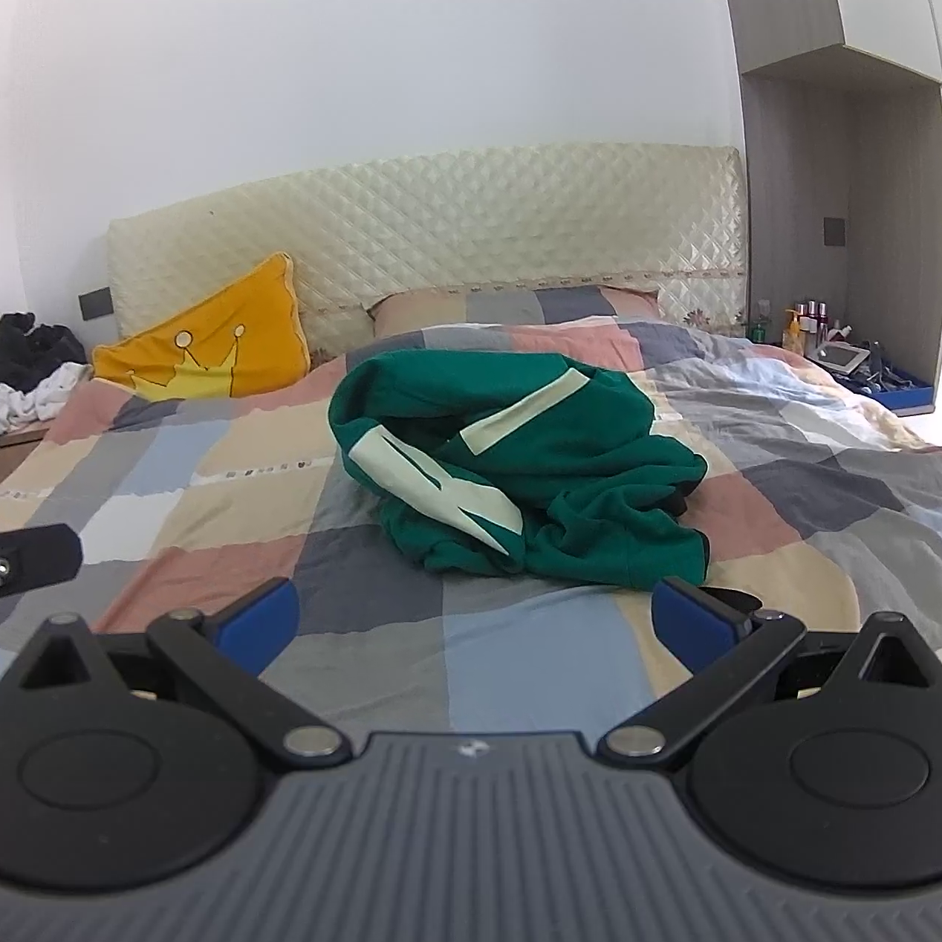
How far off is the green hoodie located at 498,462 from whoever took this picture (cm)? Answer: Approx. 56.4 cm
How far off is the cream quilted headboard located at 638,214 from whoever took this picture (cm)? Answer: Approx. 128.6 cm
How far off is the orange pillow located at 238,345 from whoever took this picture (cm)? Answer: Approx. 120.4 cm
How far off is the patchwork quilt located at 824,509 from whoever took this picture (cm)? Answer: Approx. 57.0 cm
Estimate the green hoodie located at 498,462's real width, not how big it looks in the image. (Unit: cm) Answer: Approx. 38.4 cm
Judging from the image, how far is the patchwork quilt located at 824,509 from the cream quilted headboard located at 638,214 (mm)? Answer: Approx. 985 mm
